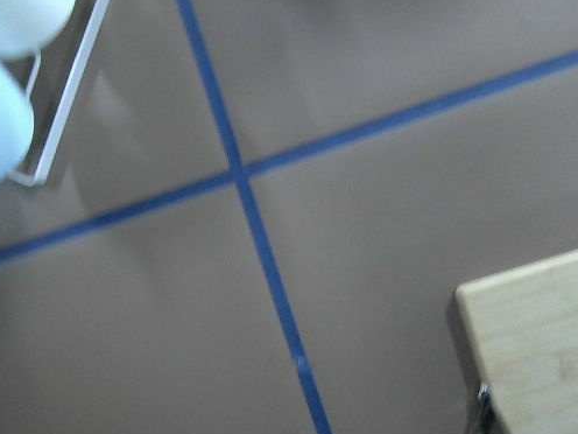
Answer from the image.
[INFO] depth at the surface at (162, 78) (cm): 36.3
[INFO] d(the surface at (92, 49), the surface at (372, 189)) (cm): 21.1
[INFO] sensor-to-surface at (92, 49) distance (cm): 36.4
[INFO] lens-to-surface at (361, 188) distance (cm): 36.0
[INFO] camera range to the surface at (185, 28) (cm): 36.2
